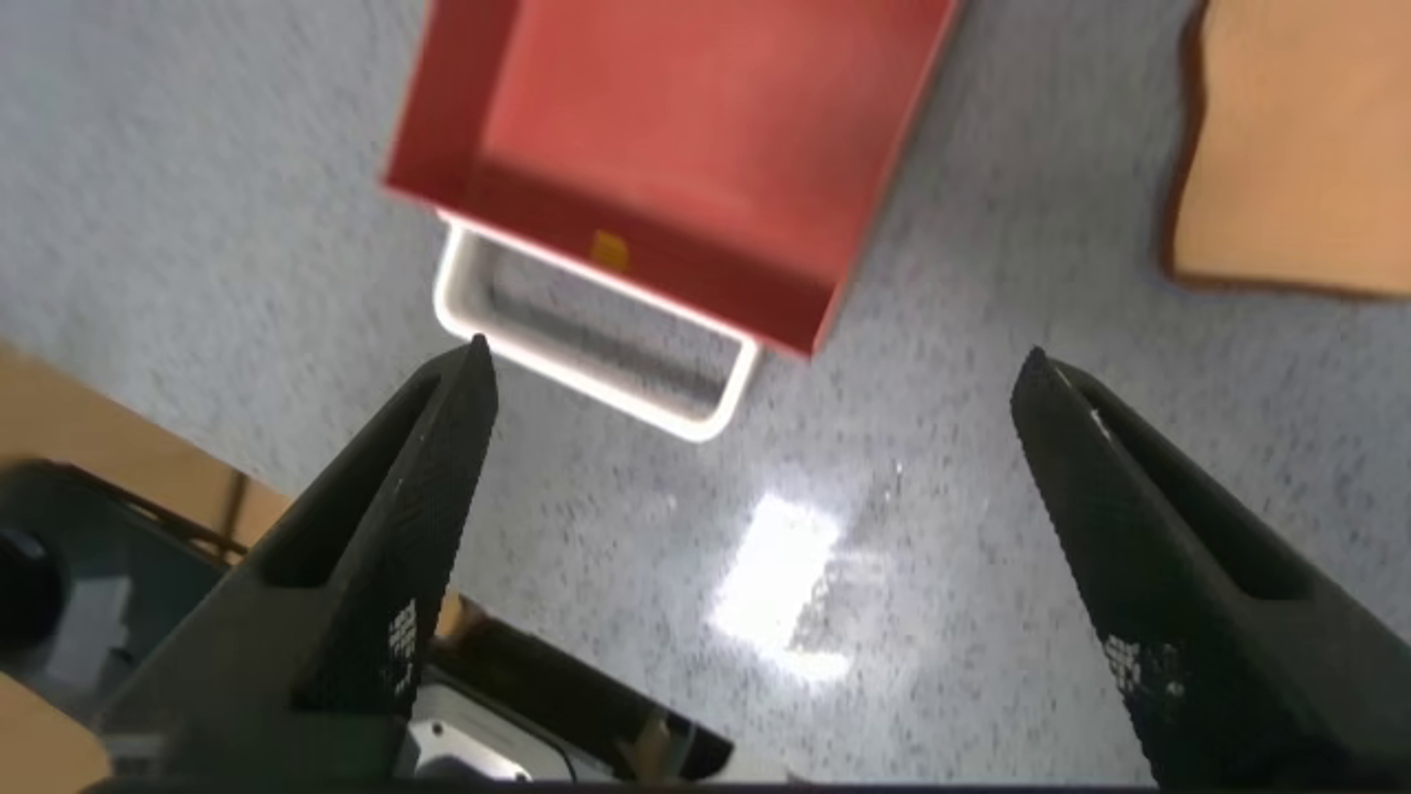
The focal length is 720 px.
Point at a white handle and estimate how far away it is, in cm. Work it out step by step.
Pixel: (684, 422)
Opposite edges: (442, 265), (740, 398)
Apparent size = √((740 - 442)² + (398 - 265)²) = 326 px
Actual size ≈ 14.8 cm
Distance = focal length · actual size / apparent size = 720 · 14.8 / 326 = 32.7 cm
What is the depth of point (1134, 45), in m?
0.278
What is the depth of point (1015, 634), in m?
0.311
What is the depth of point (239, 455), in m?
0.410
